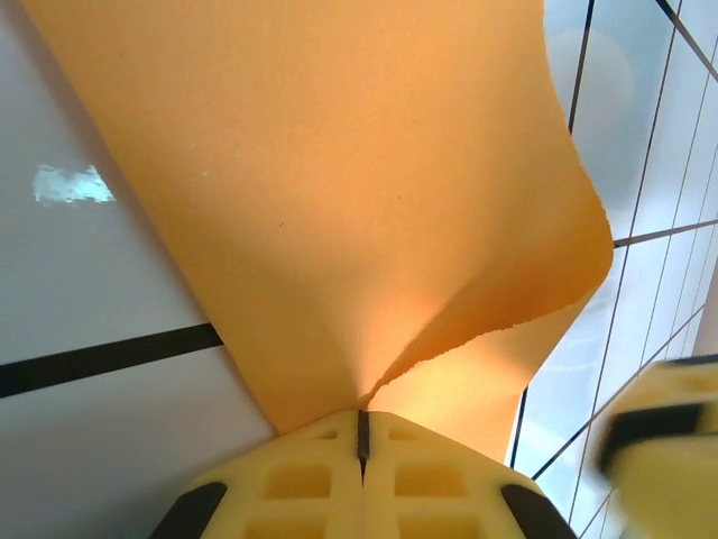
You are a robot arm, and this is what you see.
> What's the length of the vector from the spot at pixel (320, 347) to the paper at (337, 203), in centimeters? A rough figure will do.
3 centimeters
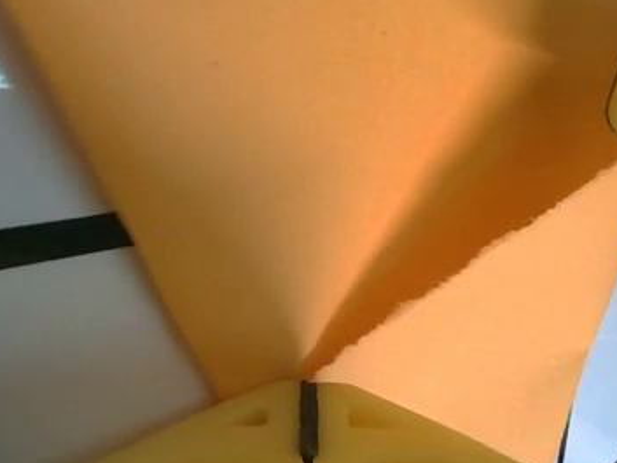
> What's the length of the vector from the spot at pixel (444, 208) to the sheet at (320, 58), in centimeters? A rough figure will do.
4 centimeters
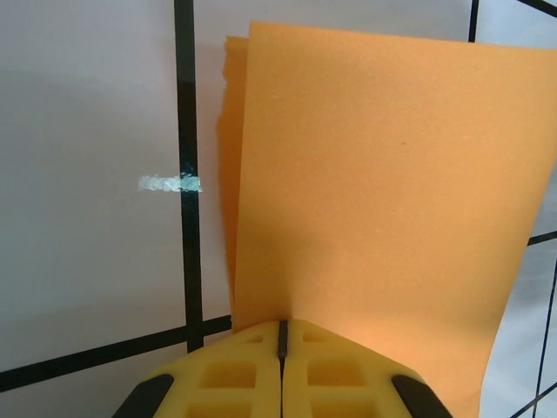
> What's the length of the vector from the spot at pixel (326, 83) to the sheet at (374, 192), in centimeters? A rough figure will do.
3 centimeters
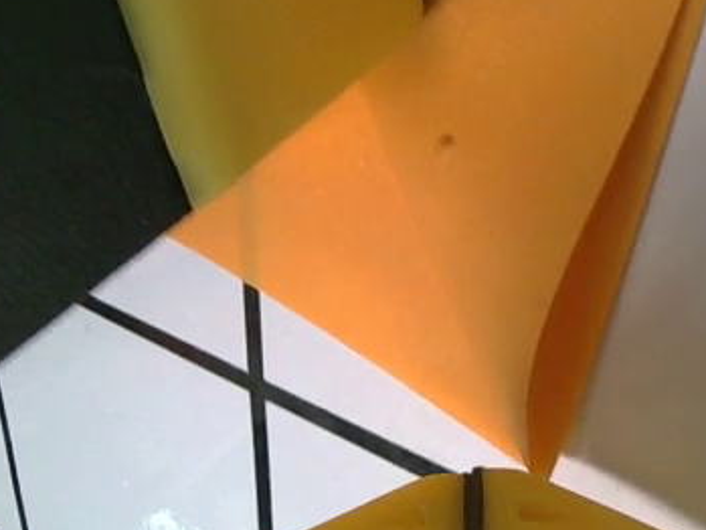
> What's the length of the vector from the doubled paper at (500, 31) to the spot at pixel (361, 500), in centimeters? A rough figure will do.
8 centimeters
